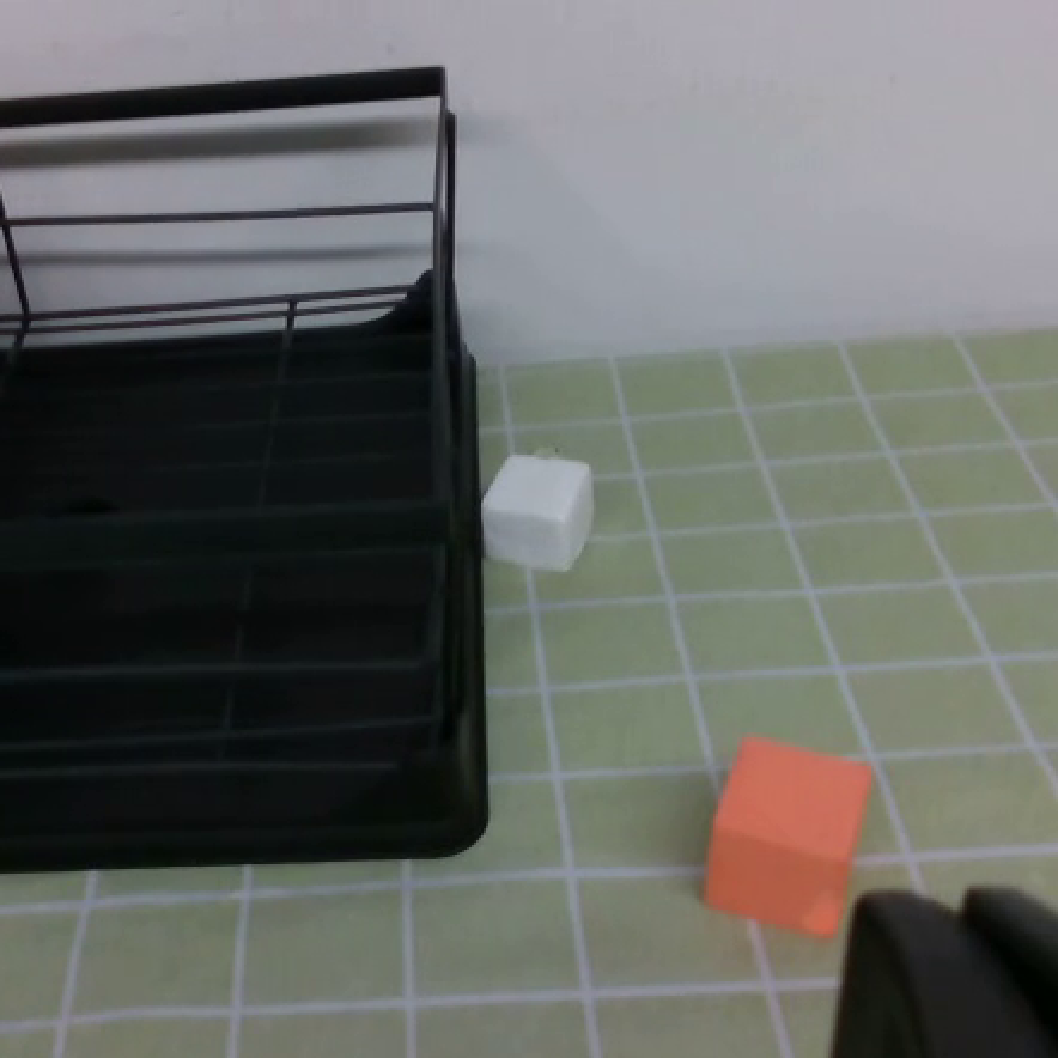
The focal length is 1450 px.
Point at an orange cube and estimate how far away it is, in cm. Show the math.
Location: (786, 829)
Edge pixels: (765, 922), (806, 750)
Apparent span = sqrt((806 - 765)^2 + (922 - 750)^2) = 177 px
Physical span: about 5.0 cm
Depth = focal length * physical span / apparent span = 1450 * 5.0 / 177 = 41.0 cm
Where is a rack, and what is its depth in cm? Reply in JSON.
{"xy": [161, 101], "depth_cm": 60.1}
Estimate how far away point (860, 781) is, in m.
0.408
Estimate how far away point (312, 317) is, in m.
0.675
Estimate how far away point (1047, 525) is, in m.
0.533
